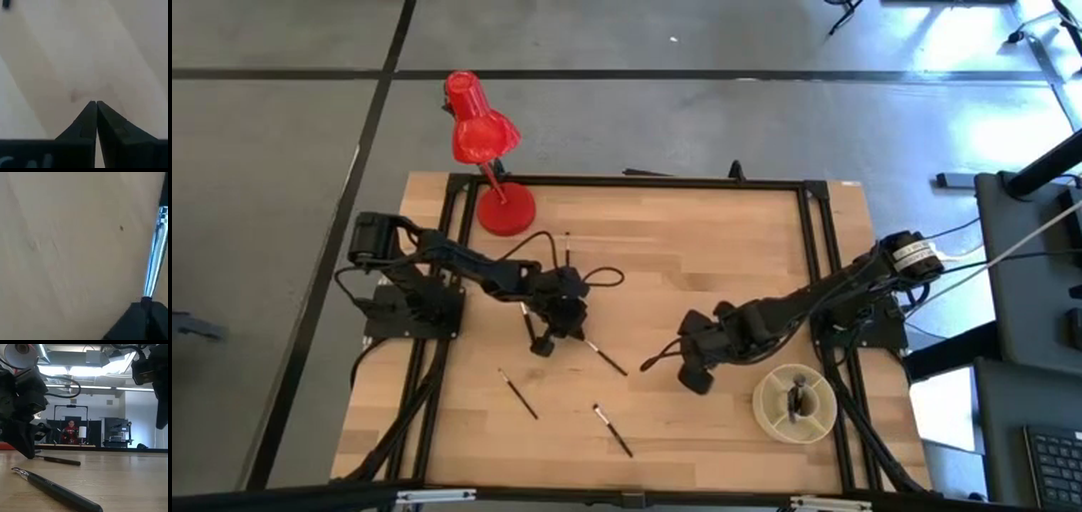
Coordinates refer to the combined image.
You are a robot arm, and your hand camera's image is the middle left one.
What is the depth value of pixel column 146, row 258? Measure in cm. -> Around 10.7 centimetres.
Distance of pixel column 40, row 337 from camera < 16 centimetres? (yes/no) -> Yes.
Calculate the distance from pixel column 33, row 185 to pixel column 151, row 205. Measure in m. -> Around 0.047 metres.
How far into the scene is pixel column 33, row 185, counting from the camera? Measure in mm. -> Around 115 millimetres.
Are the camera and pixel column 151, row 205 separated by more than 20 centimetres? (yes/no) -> No.
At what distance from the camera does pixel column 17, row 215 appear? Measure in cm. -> Around 11.1 centimetres.
